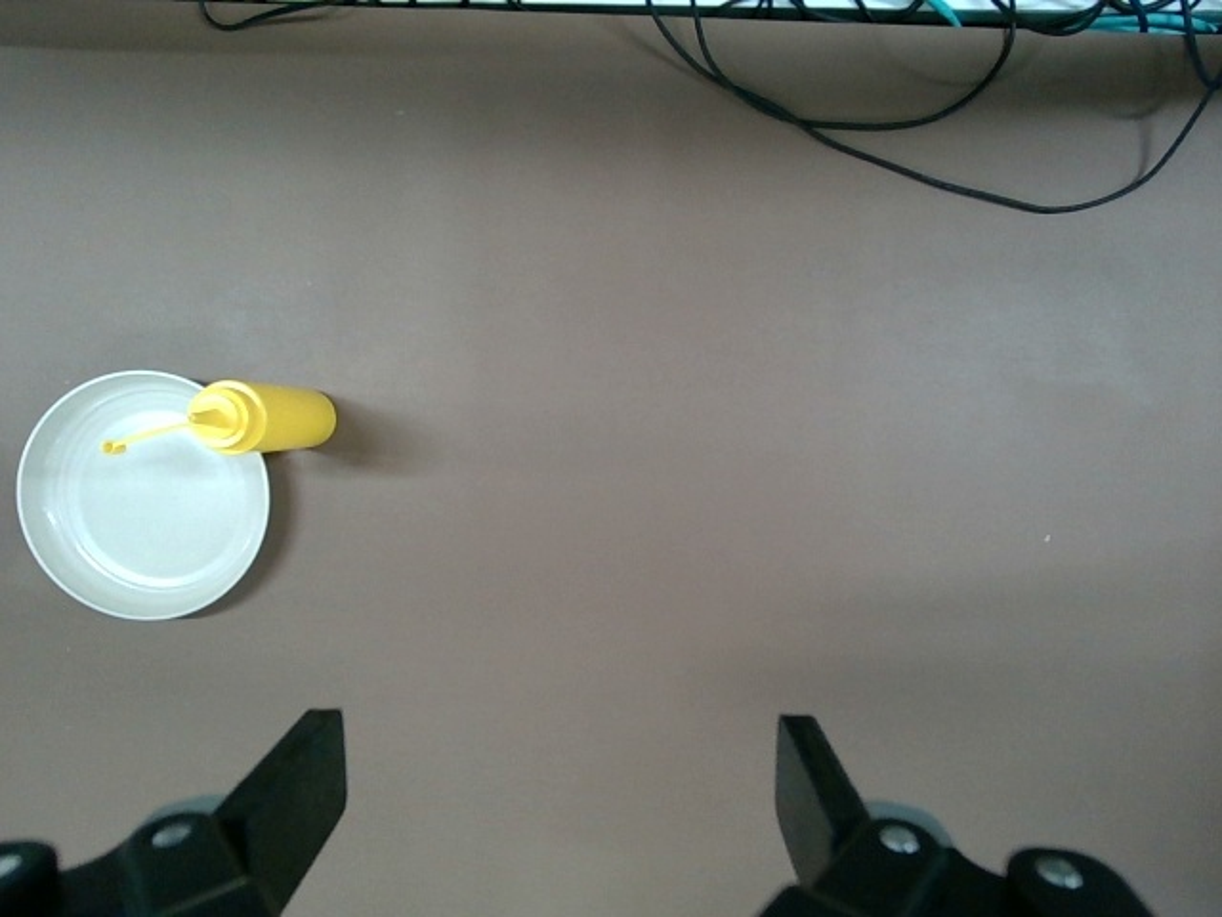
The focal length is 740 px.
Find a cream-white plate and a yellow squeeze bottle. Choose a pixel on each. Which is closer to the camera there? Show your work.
Cream-white plate: at (144, 503), depth ≈ 60.0 cm
Yellow squeeze bottle: at (281, 417), depth ≈ 49.3 cm
Comparison: 49.3 < 60.0
Answer: yellow squeeze bottle
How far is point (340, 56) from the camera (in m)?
0.593
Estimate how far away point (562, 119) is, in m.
0.597
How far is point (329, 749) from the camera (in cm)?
14.4
